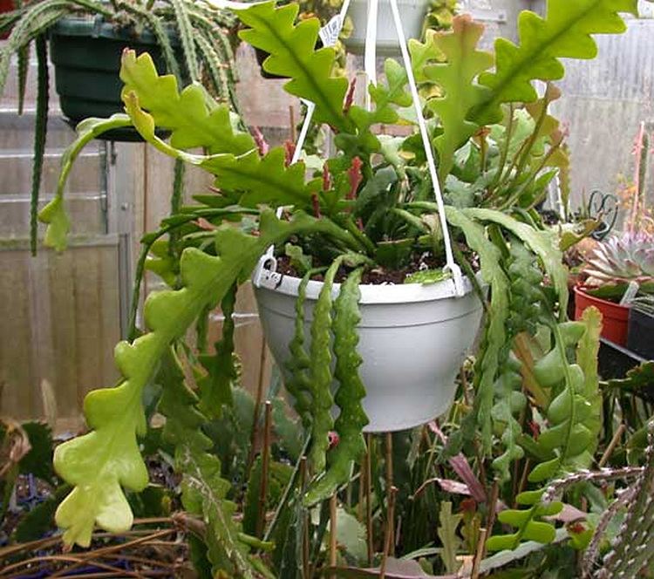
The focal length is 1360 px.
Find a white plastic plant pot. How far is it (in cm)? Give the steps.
Position in the image: (388, 343)
Edges: (257, 301), (459, 365)
Span in the image = sqrt((459 - 257)**2 + (365 - 301)**2) = 212 px
Physical span ~ 18.4 cm
Depth = focal length * physical span / span in the image = 1360 * 18.4 / 212 = 118.0 cm
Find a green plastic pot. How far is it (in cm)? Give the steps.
Position in the image: (96, 68)
Edges: (98, 19), (101, 137)
Span in the image = sqrt((101 - 98)**2 + (137 - 19)**2) = 118 px
Physical span ~ 13.5 cm
Depth = focal length * physical span / span in the image = 1360 * 13.5 / 118 = 155.6 cm
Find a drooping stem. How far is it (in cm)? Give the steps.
Position in the image: (38, 137)
Edges: (33, 254), (44, 34)
Span in the image = sqrt((44 - 33)**2 + (254 - 34)**2) = 220 px
Physical span ~ 25.9 cm
Depth = focal length * physical span / span in the image = 1360 * 25.9 / 220 = 160.1 cm
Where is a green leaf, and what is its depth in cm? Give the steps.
Position in the image: (140, 364)
Edges: (59, 524), (269, 210)
Span in the image = sqrt((269 - 59)**2 + (524 - 210)**2) = 378 px
Physical span ~ 29.1 cm
Depth = focal length * physical span / span in the image = 1360 * 29.1 / 378 = 104.7 cm
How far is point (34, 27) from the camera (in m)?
1.48
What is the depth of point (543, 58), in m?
1.15
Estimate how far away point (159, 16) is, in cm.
155.7
